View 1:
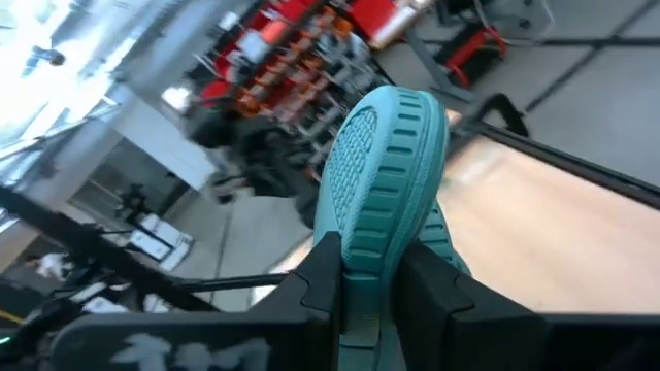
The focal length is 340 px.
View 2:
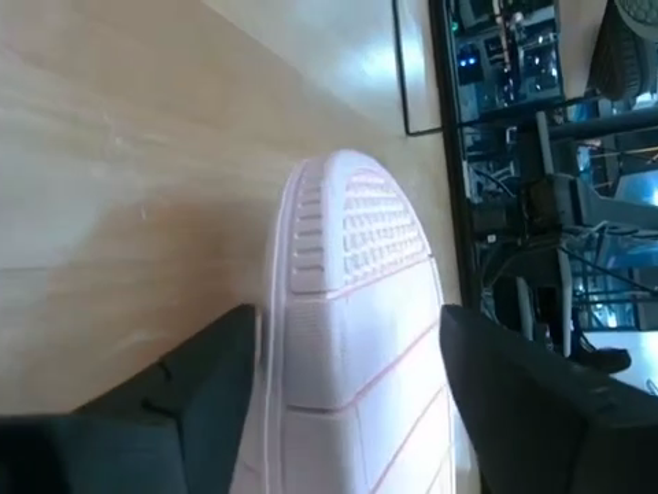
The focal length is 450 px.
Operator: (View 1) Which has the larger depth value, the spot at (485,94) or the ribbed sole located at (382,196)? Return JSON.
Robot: {"estimate": "spot at (485,94)"}
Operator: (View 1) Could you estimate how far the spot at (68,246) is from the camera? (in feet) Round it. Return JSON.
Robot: {"estimate_ft": 2}
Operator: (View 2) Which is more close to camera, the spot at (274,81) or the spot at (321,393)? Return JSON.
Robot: {"estimate": "spot at (321,393)"}
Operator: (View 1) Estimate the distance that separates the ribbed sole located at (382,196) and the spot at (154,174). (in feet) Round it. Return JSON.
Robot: {"estimate_ft": 19}
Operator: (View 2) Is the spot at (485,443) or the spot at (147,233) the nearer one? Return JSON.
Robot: {"estimate": "spot at (485,443)"}
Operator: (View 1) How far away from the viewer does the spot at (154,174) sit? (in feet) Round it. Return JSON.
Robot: {"estimate_ft": 17}
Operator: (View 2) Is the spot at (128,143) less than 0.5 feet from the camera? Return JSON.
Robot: {"estimate": true}
